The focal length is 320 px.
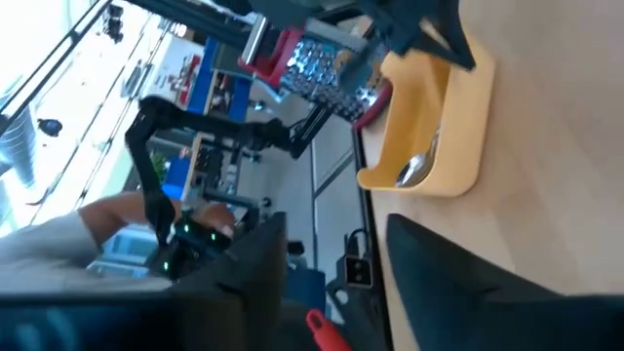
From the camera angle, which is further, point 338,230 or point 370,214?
point 338,230

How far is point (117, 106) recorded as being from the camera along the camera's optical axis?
14.009 feet

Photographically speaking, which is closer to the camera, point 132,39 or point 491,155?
point 491,155

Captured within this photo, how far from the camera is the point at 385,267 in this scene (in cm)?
45.3

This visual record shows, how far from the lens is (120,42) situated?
13.912 ft

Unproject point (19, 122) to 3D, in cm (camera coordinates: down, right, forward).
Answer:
(-42.8, -245.0, 263.3)

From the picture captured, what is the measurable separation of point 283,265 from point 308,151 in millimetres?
3101

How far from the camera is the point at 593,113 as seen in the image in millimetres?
267

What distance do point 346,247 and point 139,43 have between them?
4.953 meters

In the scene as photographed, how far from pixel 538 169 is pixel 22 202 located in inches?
182.57

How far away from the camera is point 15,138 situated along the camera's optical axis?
2.916 meters

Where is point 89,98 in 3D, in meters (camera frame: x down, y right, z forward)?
(-0.962, -2.862, 4.051)

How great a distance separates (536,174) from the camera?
11.64 inches

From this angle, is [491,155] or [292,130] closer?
[491,155]

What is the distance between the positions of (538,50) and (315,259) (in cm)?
225.0

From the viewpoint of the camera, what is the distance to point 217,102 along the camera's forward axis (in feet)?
14.254

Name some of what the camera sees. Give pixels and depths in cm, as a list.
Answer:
- yellow tray [428,127]: 44.8 cm

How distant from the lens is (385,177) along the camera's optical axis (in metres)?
0.469
